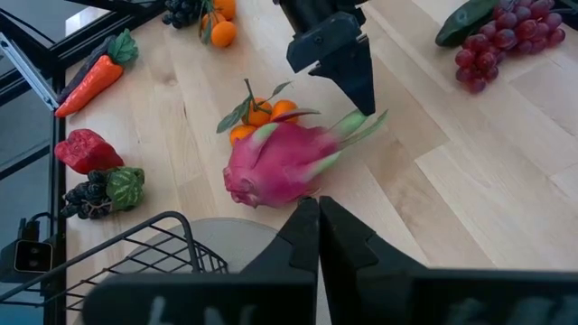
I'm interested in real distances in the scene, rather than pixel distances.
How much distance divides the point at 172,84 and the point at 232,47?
0.123 meters

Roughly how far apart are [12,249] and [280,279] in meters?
0.494

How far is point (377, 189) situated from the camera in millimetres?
327

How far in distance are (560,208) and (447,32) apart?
9.19 inches

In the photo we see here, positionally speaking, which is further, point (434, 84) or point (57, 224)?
point (57, 224)

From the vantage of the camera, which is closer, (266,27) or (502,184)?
(502,184)

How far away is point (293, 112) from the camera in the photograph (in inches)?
13.85

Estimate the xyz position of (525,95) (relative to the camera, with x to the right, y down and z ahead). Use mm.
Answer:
(268, -75, 323)

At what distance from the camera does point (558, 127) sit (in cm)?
29.9

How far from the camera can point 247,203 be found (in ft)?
1.022

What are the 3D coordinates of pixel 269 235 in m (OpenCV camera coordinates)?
(-0.021, 0.085, 0.339)

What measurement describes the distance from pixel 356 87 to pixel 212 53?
0.316 meters

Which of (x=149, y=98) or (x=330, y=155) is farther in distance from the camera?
(x=149, y=98)

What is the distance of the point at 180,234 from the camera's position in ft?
1.224

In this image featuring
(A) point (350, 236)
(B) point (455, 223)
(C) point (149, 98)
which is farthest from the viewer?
(C) point (149, 98)

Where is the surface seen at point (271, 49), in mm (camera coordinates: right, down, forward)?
(-26, -182, 465)

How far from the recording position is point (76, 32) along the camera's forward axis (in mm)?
611

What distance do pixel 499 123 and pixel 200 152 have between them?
0.377 metres

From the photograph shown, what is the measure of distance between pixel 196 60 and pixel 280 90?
0.610ft

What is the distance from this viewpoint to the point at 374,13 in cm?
43.6

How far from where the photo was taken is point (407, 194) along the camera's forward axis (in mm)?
315

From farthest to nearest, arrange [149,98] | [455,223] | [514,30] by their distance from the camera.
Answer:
[149,98] > [514,30] > [455,223]

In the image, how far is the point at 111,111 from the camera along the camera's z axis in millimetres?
516
